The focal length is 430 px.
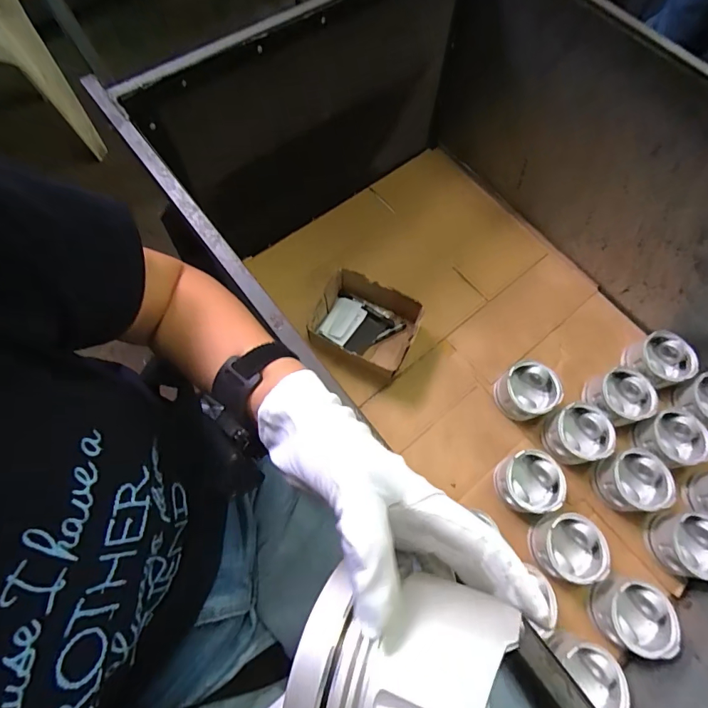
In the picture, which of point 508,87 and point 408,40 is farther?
point 508,87

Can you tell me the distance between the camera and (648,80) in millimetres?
677

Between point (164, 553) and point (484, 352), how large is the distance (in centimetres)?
74.6

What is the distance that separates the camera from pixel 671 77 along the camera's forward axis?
24.73 inches

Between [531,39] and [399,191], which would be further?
[399,191]

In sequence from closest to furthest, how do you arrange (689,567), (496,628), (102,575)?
(496,628) → (102,575) → (689,567)

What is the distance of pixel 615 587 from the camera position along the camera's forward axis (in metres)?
0.701

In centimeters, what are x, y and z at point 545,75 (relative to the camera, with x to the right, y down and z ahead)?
(39.2, -57.1, 83.1)

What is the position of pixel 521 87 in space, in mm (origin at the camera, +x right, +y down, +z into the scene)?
(361, -574, 877)

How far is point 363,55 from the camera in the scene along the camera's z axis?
0.713m

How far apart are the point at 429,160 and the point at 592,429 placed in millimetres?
731

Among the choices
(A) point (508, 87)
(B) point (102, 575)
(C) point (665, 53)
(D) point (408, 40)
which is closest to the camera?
(B) point (102, 575)

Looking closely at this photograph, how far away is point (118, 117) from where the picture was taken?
52.9cm

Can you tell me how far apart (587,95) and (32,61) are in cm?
127.3

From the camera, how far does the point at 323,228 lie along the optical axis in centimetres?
101.4

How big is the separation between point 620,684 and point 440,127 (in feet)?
3.724

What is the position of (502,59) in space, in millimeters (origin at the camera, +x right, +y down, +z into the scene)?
(311, -617, 848)

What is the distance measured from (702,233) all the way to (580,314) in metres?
0.279

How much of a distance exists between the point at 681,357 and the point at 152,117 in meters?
1.034

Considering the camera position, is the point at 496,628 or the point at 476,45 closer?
the point at 496,628

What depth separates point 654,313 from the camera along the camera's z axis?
0.891 meters

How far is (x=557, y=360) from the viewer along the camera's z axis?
90.4cm

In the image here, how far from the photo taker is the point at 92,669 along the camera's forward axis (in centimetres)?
24.6
